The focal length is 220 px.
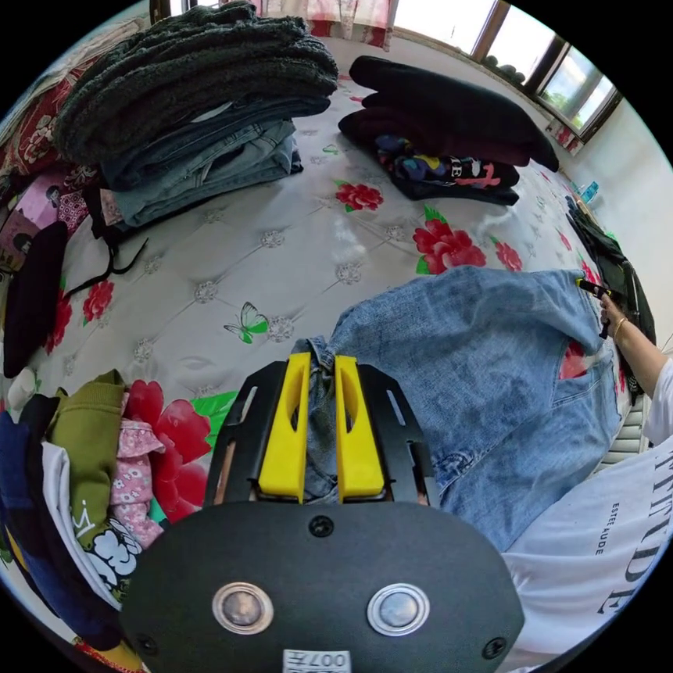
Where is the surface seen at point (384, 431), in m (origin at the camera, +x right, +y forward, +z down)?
(0.018, 0.076, 0.035)

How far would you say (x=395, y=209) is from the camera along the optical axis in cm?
32.4

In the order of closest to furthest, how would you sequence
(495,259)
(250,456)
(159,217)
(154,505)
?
(250,456) → (154,505) → (159,217) → (495,259)

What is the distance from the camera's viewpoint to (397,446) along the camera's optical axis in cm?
7.1

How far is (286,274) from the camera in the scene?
0.862 feet

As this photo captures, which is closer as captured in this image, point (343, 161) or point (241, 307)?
point (241, 307)

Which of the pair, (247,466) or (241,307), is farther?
(241,307)

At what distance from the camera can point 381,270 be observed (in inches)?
11.15

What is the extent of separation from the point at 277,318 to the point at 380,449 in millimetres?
203

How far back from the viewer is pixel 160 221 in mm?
266

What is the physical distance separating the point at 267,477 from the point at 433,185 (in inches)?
17.36

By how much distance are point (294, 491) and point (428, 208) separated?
432 mm

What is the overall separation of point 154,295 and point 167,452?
202 millimetres

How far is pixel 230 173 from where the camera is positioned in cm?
24.7

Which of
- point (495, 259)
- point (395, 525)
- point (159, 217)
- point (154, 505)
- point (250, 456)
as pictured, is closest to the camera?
point (395, 525)

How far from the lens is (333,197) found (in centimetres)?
31.4

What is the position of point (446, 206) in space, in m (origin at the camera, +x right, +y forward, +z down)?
(0.208, 0.350, -0.247)

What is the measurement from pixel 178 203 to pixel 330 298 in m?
0.28

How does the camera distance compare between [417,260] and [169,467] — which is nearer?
[169,467]

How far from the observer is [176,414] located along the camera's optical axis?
0.20 metres

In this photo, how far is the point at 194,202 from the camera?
281mm

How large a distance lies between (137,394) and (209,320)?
0.13m

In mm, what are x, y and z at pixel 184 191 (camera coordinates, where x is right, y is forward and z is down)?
(-216, 236, -219)
